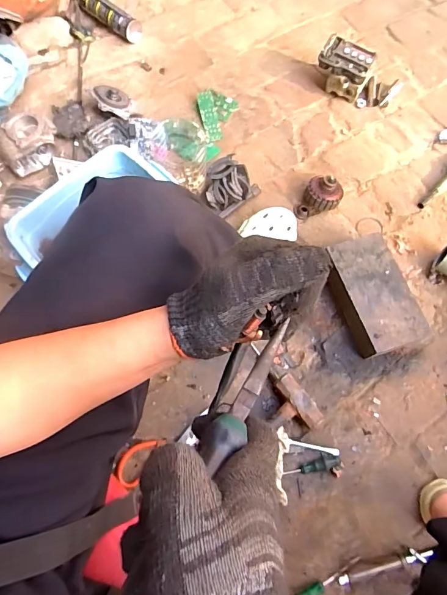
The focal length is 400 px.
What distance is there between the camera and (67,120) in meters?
0.938

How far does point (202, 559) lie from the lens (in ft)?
0.477

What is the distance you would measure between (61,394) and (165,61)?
3.304 ft

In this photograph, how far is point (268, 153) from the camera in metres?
0.914

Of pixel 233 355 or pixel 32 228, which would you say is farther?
pixel 32 228

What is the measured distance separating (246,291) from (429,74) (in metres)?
1.017

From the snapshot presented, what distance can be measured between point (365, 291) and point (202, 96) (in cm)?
60.6

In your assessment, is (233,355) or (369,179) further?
(369,179)

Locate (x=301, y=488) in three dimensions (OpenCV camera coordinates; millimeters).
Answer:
(131, 322, 671)

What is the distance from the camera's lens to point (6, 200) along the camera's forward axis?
78.0 cm

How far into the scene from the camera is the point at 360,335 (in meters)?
0.740

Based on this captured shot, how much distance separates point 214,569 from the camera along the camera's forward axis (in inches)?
5.69

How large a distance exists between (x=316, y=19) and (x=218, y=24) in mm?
257

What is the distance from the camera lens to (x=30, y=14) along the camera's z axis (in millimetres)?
1012

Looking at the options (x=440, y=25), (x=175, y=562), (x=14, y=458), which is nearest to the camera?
(x=175, y=562)

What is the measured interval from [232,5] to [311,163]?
21.54 inches

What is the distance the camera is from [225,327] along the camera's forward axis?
0.254m

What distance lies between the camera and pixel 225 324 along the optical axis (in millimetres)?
253

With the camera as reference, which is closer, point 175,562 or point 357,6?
point 175,562

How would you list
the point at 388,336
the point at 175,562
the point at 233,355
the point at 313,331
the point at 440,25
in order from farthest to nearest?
the point at 440,25 > the point at 313,331 > the point at 388,336 > the point at 233,355 > the point at 175,562

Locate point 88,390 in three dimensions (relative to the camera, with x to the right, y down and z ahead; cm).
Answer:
(-9.9, 6.8, 29.2)

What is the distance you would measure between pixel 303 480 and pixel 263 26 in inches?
42.93

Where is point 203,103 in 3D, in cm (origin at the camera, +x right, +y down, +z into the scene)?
(-4.9, -46.2, 94.9)
